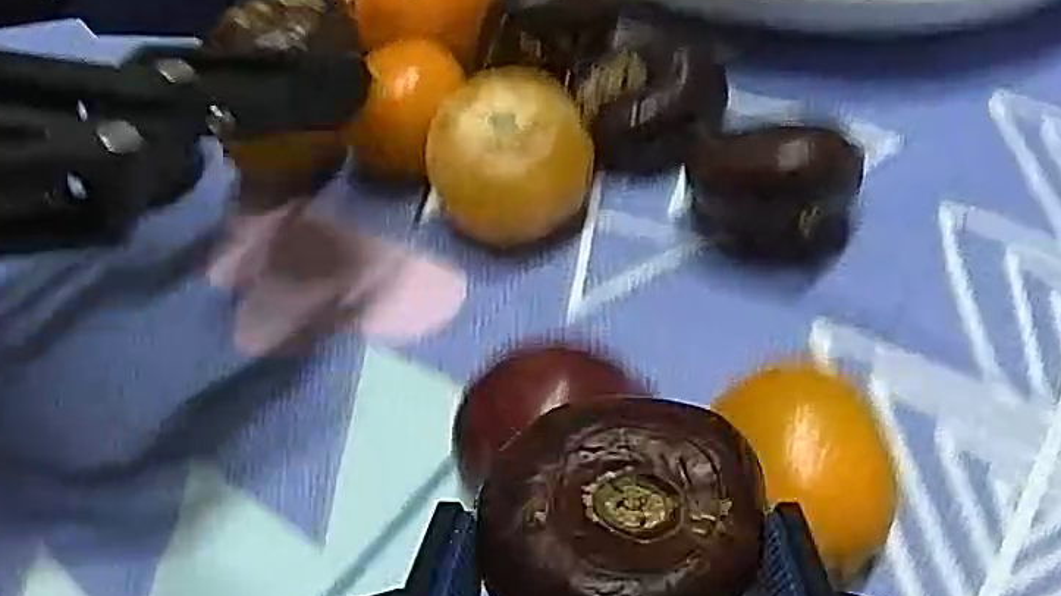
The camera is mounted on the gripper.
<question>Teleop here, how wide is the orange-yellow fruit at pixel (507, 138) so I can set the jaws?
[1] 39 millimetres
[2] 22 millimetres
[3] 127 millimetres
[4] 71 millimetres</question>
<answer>[1] 39 millimetres</answer>
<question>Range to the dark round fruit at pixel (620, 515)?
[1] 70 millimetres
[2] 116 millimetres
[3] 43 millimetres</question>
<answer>[2] 116 millimetres</answer>
